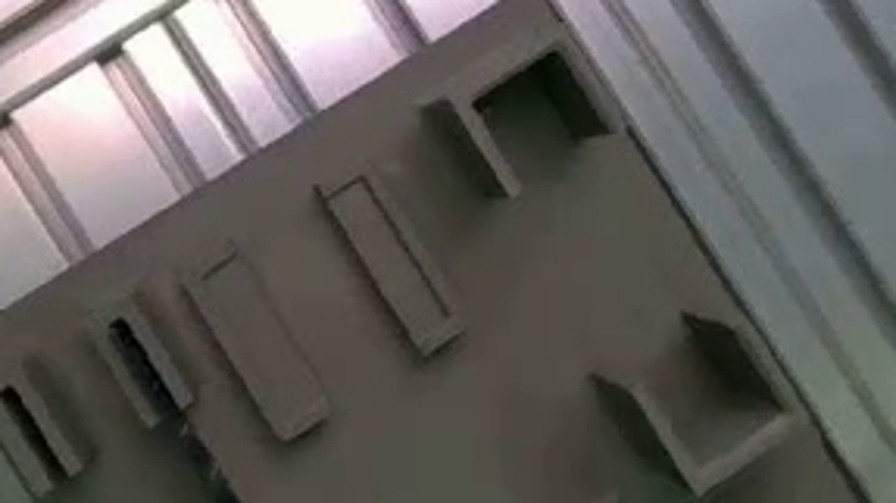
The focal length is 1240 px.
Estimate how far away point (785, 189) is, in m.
0.380
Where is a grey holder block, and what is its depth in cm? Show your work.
Position in the image: (704, 410)
Opposite edges: (643, 442), (756, 363)
Size in the image = √((756 - 643)² + (442 - 363)²) = 138 px
True size ≈ 3.9 cm
Distance from the camera = focal length × true size / size in the image = 1240 × 3.9 / 138 = 35.0 cm
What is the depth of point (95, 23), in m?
0.378
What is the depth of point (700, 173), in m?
0.379
